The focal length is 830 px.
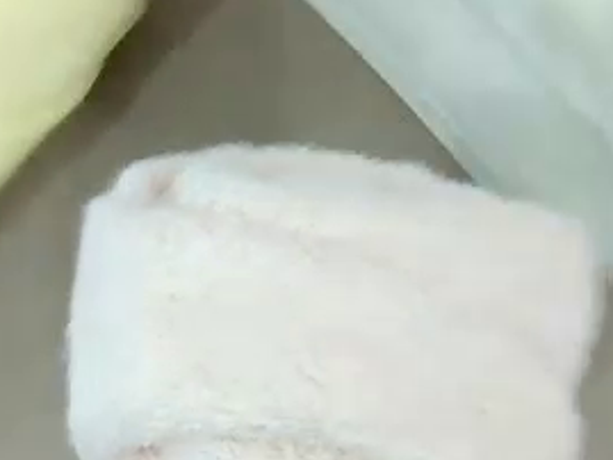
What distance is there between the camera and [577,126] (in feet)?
0.643

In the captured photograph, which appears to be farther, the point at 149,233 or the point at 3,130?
the point at 3,130

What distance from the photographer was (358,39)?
30.3 cm

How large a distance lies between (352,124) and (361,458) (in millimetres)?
233

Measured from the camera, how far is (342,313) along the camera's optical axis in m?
0.101

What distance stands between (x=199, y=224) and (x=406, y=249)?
2.7 centimetres

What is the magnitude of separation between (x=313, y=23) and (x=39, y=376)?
17.7cm

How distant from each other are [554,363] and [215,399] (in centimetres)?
4.4

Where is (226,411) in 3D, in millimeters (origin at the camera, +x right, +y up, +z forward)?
(-10, -22, 97)

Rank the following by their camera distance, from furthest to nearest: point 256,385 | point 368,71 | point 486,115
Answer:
point 368,71, point 486,115, point 256,385

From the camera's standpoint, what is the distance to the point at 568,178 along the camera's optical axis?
231 millimetres

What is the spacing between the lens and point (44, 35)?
0.250 metres

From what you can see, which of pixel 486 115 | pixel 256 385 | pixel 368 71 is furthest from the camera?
pixel 368 71

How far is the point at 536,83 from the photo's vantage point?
0.195 m

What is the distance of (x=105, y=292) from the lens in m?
0.109

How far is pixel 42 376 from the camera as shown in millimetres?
321

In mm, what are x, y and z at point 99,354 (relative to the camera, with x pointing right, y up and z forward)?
(-28, -16, 107)

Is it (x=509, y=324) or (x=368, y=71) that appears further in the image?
(x=368, y=71)

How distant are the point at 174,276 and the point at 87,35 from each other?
177 millimetres

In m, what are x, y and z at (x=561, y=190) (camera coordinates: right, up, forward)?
(0.077, 0.013, 0.242)

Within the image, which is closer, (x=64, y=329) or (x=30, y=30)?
(x=30, y=30)

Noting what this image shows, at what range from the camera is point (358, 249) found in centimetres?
10.5
